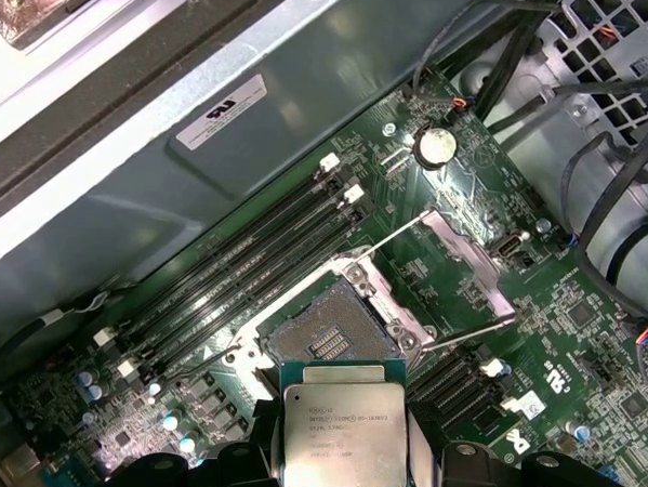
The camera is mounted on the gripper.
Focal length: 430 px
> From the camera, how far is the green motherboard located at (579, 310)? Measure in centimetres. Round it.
The camera is 24 cm from the green motherboard located at (579, 310).
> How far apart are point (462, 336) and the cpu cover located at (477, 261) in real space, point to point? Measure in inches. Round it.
approx 2 in
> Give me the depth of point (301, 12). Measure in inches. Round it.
About 4 in from the camera.
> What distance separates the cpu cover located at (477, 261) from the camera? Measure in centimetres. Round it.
Somewhere near 21 cm.
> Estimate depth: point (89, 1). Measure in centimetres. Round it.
It's 26 cm away.
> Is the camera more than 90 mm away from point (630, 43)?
Yes
